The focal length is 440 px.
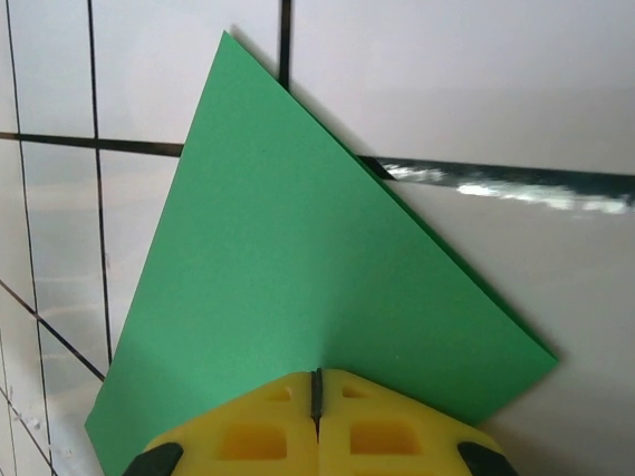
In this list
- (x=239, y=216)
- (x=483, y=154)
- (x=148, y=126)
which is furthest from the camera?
(x=148, y=126)

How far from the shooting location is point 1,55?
228 millimetres

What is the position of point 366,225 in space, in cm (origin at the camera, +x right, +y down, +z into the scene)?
(0.9, -0.2, 8.1)

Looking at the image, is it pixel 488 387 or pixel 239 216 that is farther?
pixel 239 216

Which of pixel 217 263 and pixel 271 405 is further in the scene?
pixel 217 263

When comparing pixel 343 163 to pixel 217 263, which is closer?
pixel 343 163

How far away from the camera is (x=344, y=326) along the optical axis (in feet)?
0.290

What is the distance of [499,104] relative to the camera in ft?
0.211

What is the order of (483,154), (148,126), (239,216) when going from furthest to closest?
(148,126), (239,216), (483,154)

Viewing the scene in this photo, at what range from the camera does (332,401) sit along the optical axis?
0.076 metres

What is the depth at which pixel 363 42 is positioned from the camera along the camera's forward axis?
78mm

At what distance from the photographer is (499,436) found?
0.071m

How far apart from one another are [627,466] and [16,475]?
0.439 meters

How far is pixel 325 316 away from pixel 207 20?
77mm

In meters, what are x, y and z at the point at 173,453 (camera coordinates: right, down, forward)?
(-0.020, 0.030, 0.061)

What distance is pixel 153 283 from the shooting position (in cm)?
14.3

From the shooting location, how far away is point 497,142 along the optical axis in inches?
2.58

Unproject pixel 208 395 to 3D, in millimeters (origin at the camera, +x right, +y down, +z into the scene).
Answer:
(-32, 46, 128)

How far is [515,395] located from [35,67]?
0.746ft

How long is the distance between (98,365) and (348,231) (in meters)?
0.157

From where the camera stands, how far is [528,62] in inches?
2.41

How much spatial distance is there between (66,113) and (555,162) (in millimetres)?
183

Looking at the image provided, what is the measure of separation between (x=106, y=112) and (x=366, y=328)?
123 millimetres
